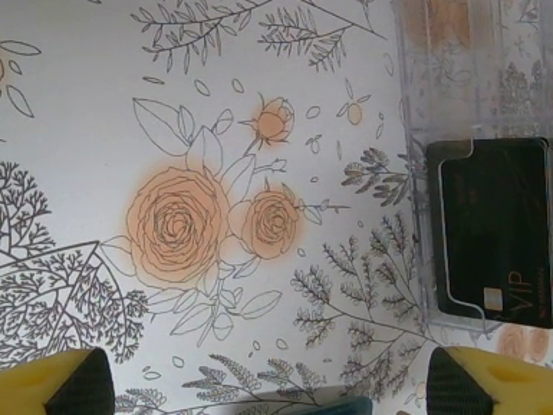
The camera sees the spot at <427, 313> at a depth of 0.293 meters.
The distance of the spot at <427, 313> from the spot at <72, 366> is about 0.238 meters.
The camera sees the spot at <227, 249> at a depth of 0.204 meters.
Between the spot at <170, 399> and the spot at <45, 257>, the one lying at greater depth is the spot at <170, 399>.
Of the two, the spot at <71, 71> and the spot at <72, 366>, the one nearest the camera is the spot at <72, 366>.
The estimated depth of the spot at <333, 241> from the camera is 0.242 meters.
